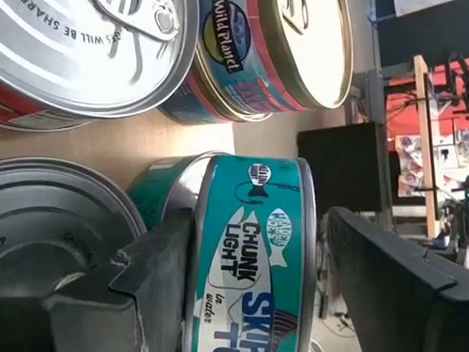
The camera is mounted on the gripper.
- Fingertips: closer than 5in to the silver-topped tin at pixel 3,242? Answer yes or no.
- Yes
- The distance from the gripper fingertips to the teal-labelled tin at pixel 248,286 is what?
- It measures 24mm.
